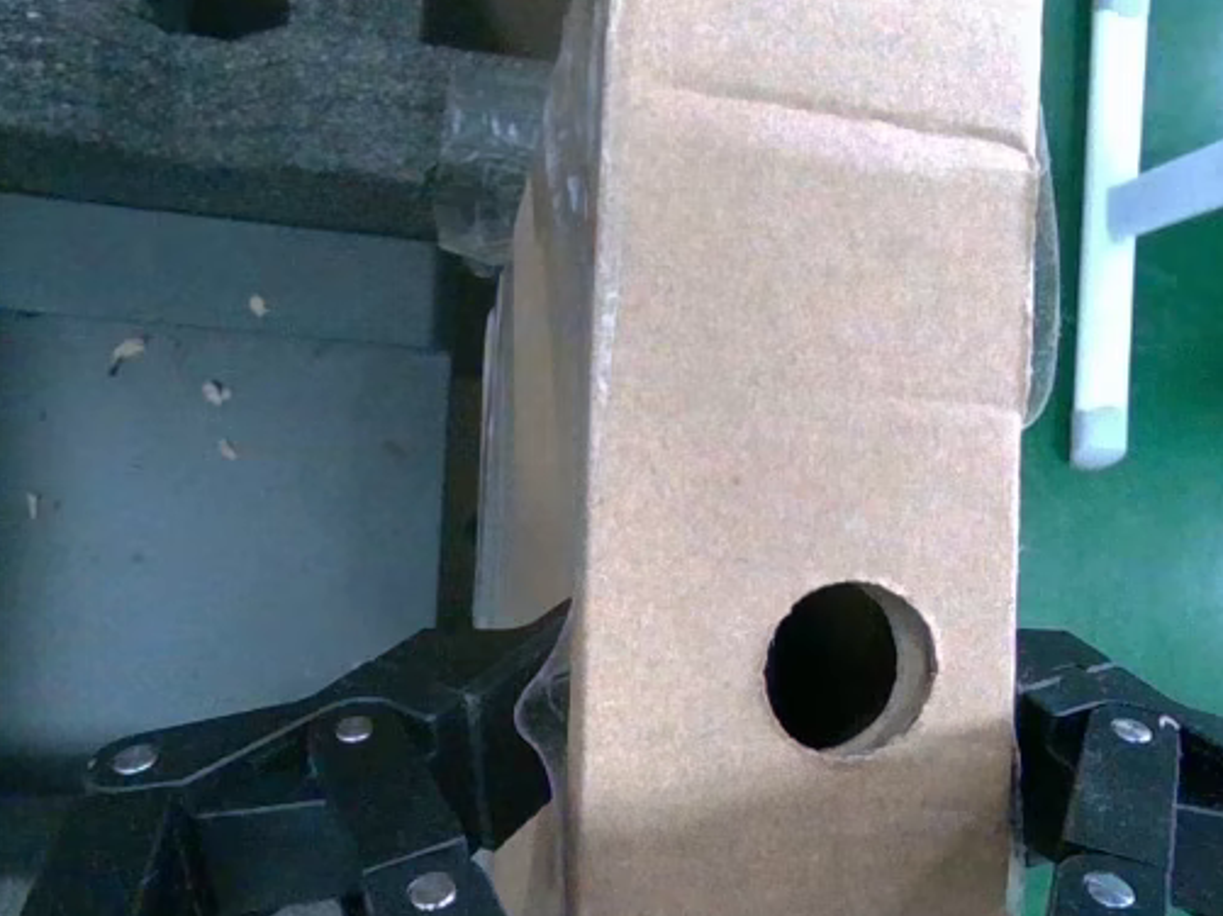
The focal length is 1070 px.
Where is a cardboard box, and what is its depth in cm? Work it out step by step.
Location: (785, 179)
Endpoints: (575, 498), (1016, 505)
Span in pixels = sqrt((1016 - 575)**2 + (505 - 498)**2) = 441 px
True span ~ 5.1 cm
Distance from the camera = focal length * true span / span in pixels = 1070 * 5.1 / 441 = 12.4 cm
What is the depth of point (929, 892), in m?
0.120
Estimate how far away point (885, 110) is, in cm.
11.9
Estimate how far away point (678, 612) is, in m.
0.113
